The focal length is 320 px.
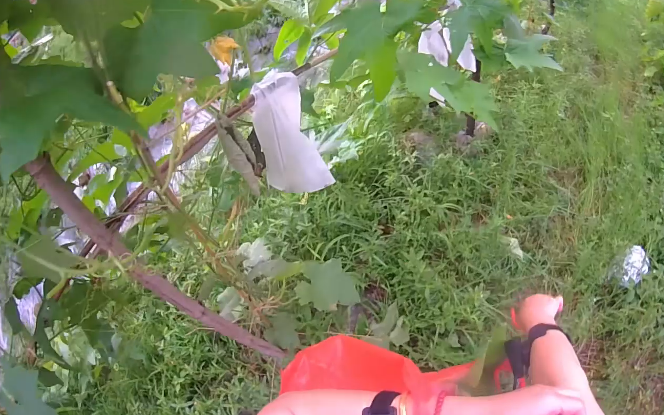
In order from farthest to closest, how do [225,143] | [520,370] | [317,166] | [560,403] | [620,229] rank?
[620,229]
[317,166]
[225,143]
[520,370]
[560,403]

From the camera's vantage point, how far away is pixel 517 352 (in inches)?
16.37

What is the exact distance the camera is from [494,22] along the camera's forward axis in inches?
21.43

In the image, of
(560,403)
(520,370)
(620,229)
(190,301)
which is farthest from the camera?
(620,229)

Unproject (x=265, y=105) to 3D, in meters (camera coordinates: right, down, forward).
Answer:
(-0.131, -0.189, 0.582)

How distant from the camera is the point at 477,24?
0.545 m

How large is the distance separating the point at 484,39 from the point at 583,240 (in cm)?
120.7

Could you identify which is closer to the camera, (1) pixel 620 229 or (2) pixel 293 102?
(2) pixel 293 102

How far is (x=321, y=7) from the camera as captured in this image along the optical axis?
2.162 feet

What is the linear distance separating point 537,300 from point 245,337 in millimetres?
676

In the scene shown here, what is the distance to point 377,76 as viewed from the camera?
0.572 m

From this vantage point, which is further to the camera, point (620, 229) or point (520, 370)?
point (620, 229)

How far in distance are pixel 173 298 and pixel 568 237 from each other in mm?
1710

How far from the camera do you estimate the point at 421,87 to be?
621 millimetres

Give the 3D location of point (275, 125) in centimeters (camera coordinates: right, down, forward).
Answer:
(-11.5, -16.0, 62.2)

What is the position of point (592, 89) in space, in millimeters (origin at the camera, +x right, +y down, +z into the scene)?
(2095, -979, 1888)

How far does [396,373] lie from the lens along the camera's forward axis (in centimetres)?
30.0

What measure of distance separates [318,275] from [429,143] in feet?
3.257

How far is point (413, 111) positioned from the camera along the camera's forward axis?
160.7 centimetres

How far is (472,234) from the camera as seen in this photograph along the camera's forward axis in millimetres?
1301

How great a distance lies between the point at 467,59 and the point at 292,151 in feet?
2.386

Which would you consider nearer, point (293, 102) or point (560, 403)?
point (560, 403)

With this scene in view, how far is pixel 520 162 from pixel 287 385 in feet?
5.330
